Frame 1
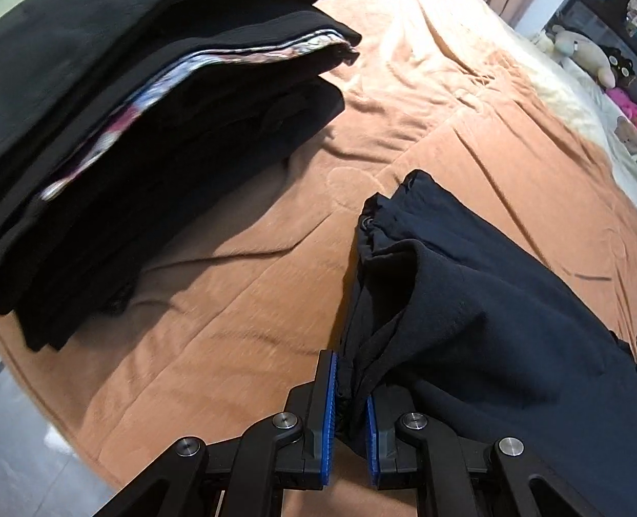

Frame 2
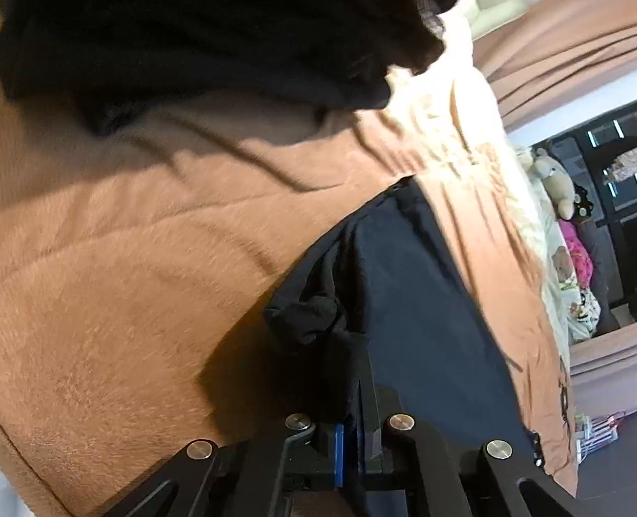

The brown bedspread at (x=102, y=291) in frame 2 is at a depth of 8.7 cm.
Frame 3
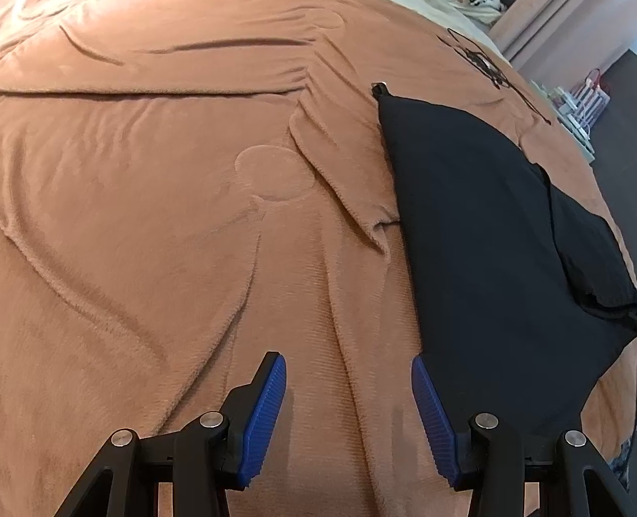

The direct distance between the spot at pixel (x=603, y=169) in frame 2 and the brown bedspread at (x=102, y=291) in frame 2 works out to 263.7 cm.
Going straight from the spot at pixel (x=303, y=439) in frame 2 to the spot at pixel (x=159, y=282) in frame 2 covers 7.4 cm.
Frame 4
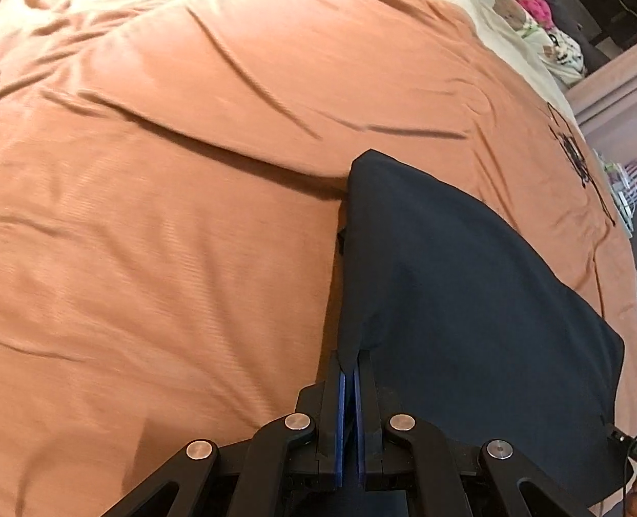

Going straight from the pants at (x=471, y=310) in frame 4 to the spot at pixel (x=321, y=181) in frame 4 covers 12.5 cm.
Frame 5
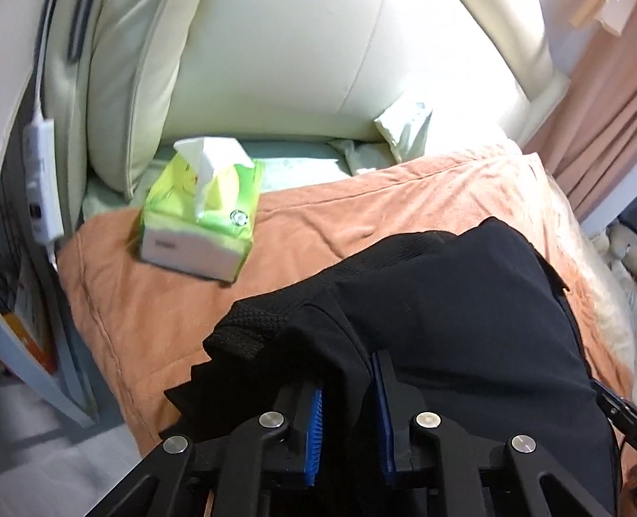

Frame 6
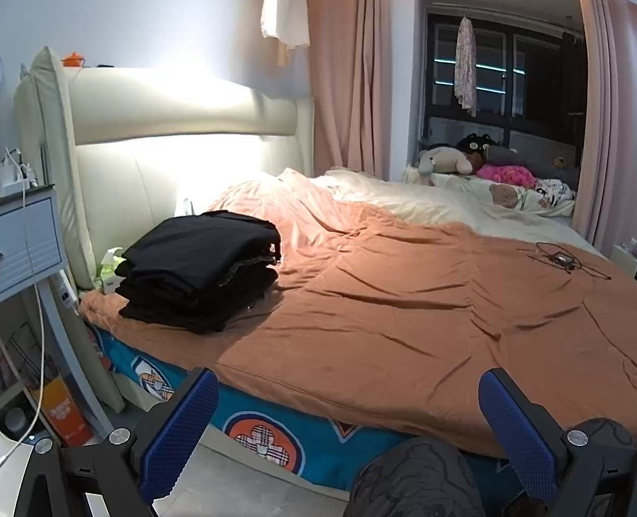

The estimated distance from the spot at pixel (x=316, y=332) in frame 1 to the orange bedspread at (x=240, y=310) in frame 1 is 4.9 cm.
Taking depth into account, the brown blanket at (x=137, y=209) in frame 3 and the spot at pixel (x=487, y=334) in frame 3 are 22.0 cm apart.
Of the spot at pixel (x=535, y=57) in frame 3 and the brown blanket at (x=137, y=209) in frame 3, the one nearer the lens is the brown blanket at (x=137, y=209) in frame 3.
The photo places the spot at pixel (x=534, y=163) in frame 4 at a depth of 38.6 cm.
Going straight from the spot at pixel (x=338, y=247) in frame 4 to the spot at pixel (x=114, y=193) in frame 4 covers 13.4 cm.
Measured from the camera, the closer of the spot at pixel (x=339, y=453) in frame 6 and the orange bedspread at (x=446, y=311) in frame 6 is the spot at pixel (x=339, y=453) in frame 6.
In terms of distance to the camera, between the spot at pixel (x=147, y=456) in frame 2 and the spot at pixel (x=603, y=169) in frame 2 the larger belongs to the spot at pixel (x=603, y=169) in frame 2.
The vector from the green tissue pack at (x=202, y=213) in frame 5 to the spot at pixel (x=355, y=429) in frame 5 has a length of 18.9 cm.
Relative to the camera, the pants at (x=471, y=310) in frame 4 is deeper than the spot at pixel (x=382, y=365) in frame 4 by 3.5 cm.
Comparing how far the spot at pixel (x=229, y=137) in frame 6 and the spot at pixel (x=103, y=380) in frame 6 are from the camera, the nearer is the spot at pixel (x=103, y=380) in frame 6.
